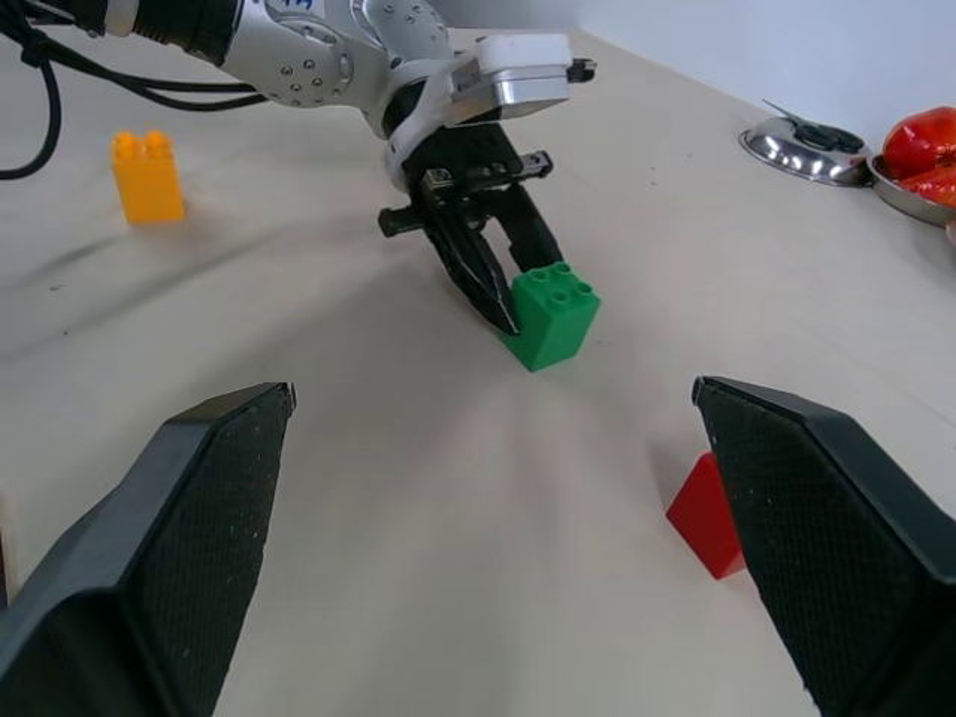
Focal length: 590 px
the orange-yellow cube at 148,175 estimated length: 46 mm
